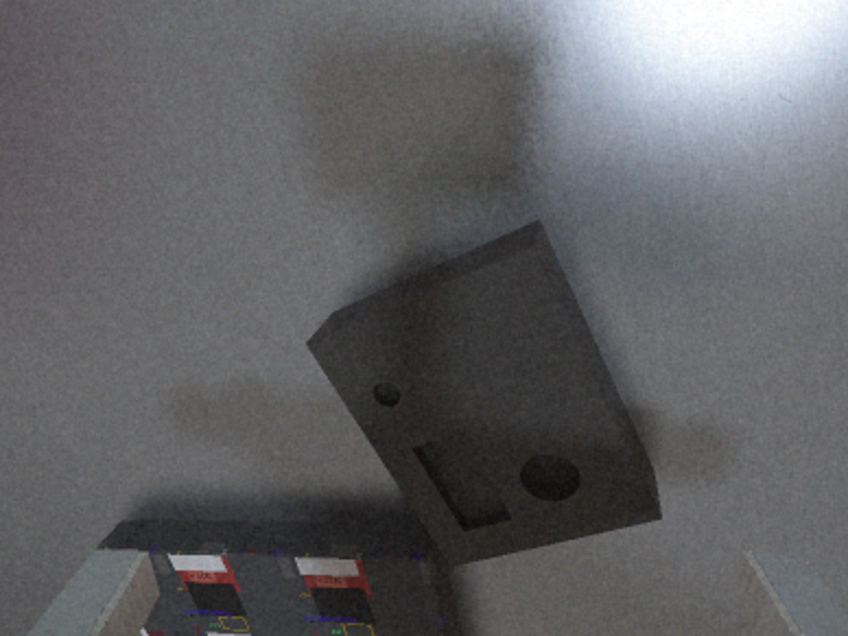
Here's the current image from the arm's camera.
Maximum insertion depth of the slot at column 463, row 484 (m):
0.005
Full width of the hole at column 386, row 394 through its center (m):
0.008
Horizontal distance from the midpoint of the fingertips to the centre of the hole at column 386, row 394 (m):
0.028
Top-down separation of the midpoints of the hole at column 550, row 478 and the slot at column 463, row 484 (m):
0.026
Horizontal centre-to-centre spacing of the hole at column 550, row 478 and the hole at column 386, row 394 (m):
0.052
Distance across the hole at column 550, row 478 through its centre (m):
0.017
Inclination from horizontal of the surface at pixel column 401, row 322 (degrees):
0
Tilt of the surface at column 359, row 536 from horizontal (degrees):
90
